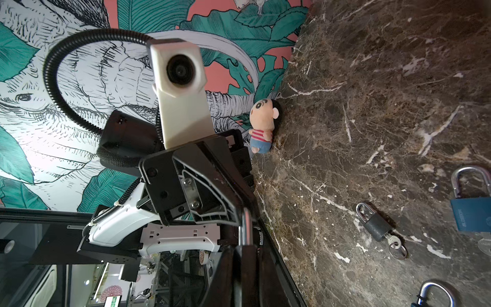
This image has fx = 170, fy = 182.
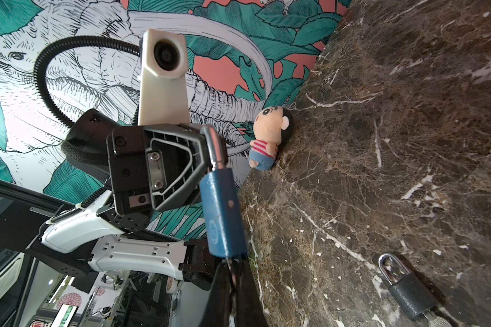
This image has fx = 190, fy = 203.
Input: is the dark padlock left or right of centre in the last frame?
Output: Right.
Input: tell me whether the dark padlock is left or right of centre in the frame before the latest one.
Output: Right.
